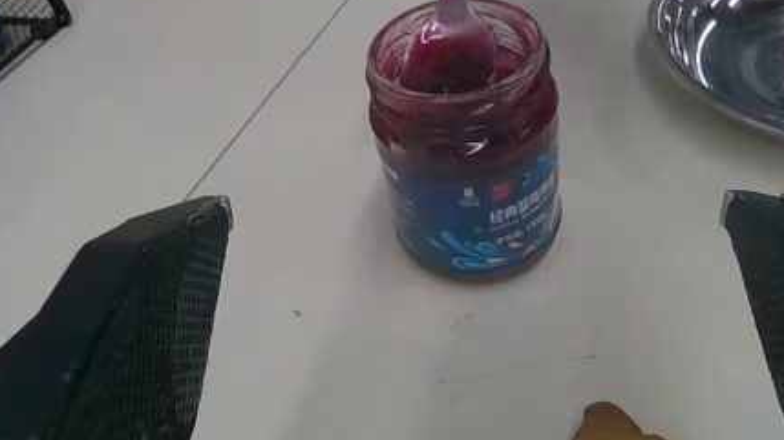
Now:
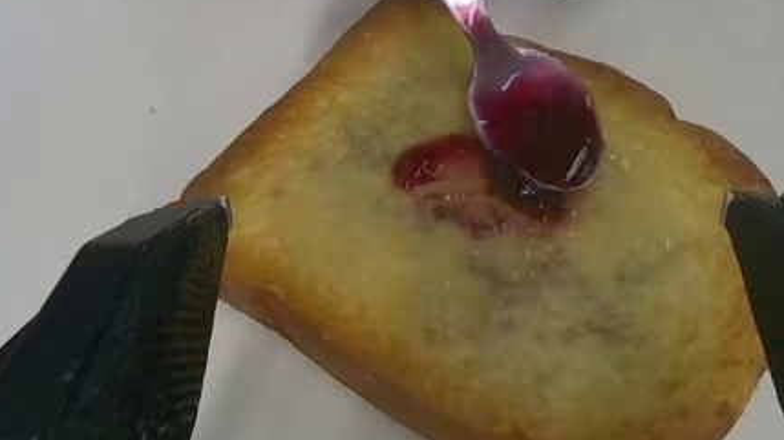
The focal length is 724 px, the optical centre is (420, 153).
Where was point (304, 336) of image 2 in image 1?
out of view
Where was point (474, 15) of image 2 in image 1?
moved
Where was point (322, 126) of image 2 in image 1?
out of view
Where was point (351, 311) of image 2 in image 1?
out of view
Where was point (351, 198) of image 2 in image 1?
out of view
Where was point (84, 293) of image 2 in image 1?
on the gripper
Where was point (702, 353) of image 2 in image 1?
out of view
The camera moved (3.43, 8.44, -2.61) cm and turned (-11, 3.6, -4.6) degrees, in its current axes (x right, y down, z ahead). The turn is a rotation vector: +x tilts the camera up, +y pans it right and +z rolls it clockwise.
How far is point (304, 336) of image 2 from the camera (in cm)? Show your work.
Same point in image 1: out of view, so can't triangulate
Estimated depth: about 17.2 cm
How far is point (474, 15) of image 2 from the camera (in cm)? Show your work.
Same point in image 1: it moved, so can't triangulate
Estimated depth: about 17.4 cm
